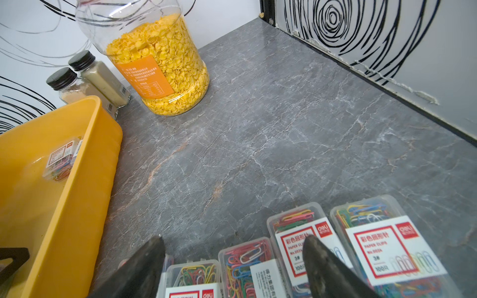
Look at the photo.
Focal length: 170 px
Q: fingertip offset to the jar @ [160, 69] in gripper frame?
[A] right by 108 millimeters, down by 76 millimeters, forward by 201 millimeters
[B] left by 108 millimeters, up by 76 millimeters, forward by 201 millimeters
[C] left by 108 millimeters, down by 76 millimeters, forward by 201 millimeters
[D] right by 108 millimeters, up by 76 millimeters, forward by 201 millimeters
B
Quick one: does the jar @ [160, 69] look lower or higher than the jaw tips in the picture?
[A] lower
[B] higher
B
